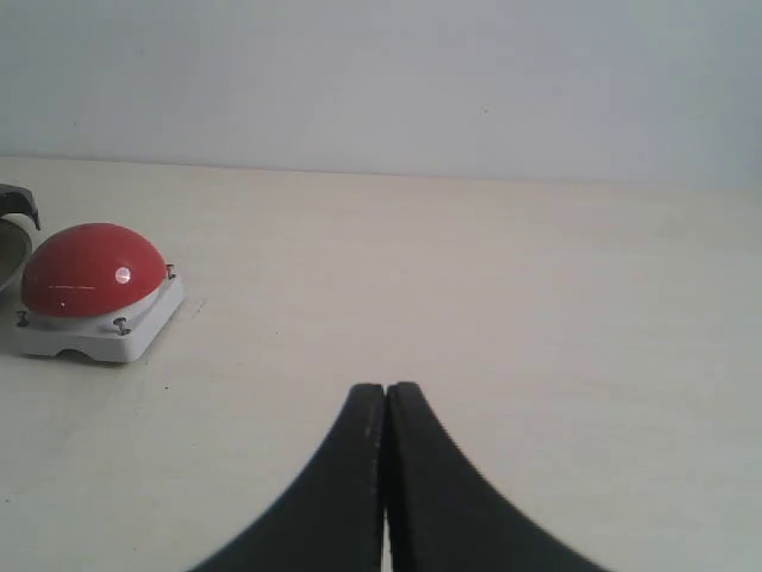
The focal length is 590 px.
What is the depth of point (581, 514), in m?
0.311
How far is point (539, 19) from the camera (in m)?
0.597
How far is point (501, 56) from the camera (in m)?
0.618
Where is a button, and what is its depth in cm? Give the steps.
Location: (89, 272)
Endpoints: (95, 360), (108, 223)
Size in pixels = √((108 - 95)² + (360 - 223)²) = 138 px
Actual size ≈ 9.4 cm
Depth = focal length · actual size / size in pixels = 590 · 9.4 / 138 = 40.2 cm
